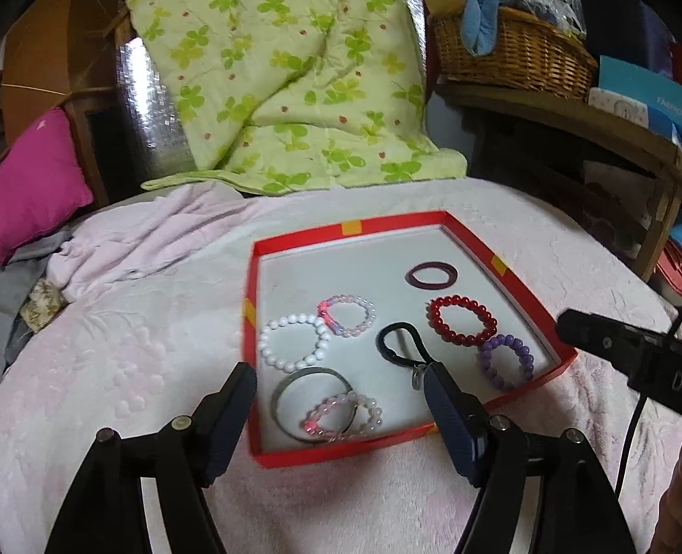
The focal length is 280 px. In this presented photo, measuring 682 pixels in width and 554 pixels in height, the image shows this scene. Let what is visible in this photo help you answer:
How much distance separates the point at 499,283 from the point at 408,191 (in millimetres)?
316

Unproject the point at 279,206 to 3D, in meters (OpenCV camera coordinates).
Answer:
(-0.119, -0.136, 0.525)

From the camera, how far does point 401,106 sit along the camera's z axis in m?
0.717

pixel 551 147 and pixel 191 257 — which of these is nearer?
pixel 191 257

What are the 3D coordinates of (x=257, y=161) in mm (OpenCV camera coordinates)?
(-218, -305, 674)

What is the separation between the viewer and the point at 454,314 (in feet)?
0.835

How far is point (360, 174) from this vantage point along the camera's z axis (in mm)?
611

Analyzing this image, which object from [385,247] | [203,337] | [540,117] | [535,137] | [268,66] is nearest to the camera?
[203,337]

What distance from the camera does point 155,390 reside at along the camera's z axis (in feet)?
0.684

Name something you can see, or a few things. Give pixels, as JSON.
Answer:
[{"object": "metal bangle", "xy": [286, 383]}]

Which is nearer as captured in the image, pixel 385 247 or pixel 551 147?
pixel 385 247

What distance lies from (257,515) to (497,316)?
0.268 meters

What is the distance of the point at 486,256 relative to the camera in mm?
300

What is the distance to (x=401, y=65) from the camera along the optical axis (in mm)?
683

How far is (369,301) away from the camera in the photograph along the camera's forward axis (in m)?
0.273

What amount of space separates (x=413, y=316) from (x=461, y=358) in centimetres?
6.2

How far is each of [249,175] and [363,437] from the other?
0.628 metres

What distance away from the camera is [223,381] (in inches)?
8.70
